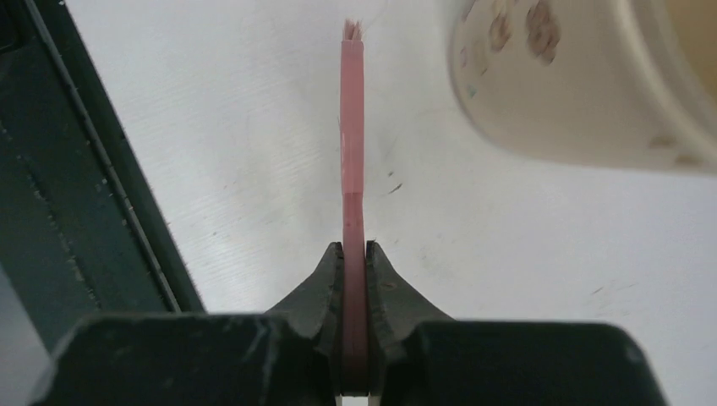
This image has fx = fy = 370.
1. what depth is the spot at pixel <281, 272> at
0.382 m.
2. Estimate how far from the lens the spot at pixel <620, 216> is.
0.402 m.
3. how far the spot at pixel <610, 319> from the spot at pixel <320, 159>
0.383 m.
